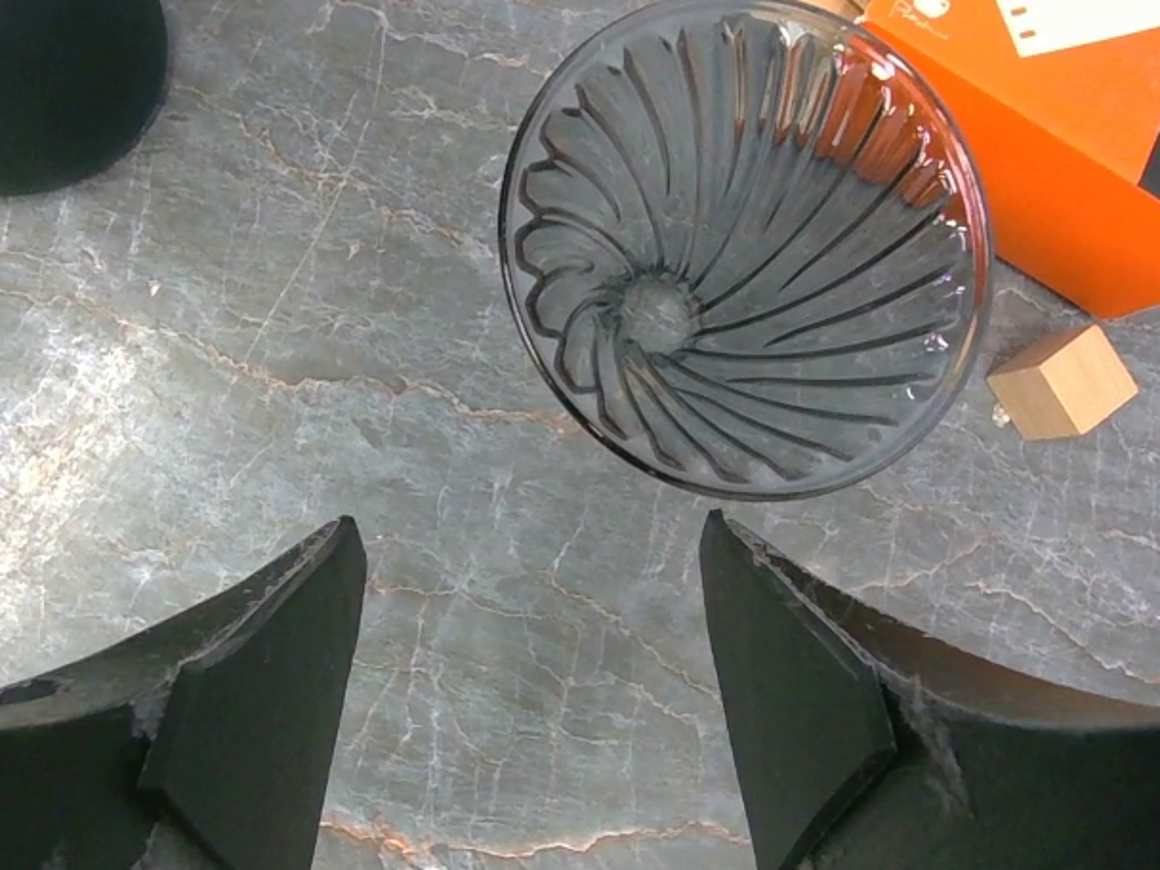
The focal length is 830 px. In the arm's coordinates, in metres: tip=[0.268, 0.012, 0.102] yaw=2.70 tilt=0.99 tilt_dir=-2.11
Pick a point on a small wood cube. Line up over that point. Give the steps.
Small wood cube: pixel (1063, 384)
Where the gripper would land: (487, 531)
Gap right in the picture ~ 0.171 m
Gap up in the picture ~ 0.044 m
Picture right, in the arm's axes = (cos(yaw), sin(yaw)) = (cos(2.70), sin(2.70)) = (-0.904, 0.427)
Picture up, in the arm's axes = (-sin(yaw), cos(yaw)) = (-0.427, -0.904)
Move = gap right * picture right + gap up * picture up = 0.171 * (-0.904, 0.427) + 0.044 * (-0.427, -0.904) = (-0.173, 0.033) m
Goal = tip + move = (0.268, 0.012) + (-0.173, 0.033) = (0.095, 0.045) m
Distance to move = sqrt((-0.173)**2 + 0.033**2) = 0.176 m
Already lined up (within 0.02 m)? 0.176 >= 0.02, so no
